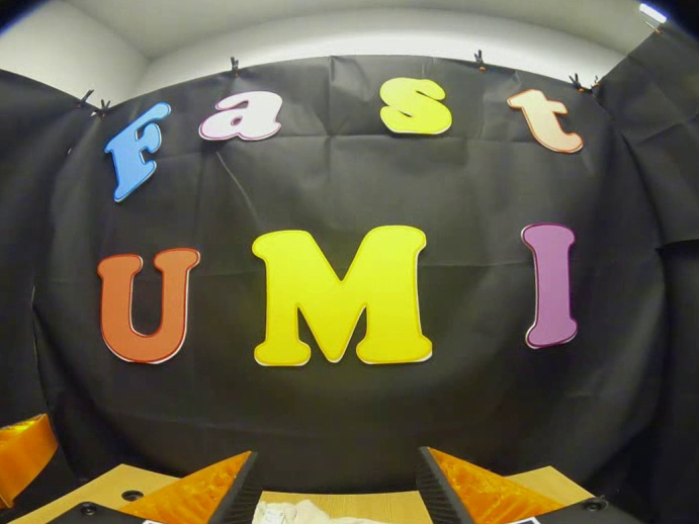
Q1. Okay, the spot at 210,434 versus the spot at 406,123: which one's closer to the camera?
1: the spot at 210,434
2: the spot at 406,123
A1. 1

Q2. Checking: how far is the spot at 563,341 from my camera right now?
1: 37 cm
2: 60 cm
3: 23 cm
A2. 2

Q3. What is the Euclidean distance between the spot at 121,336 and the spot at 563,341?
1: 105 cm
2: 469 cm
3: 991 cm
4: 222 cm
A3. 1

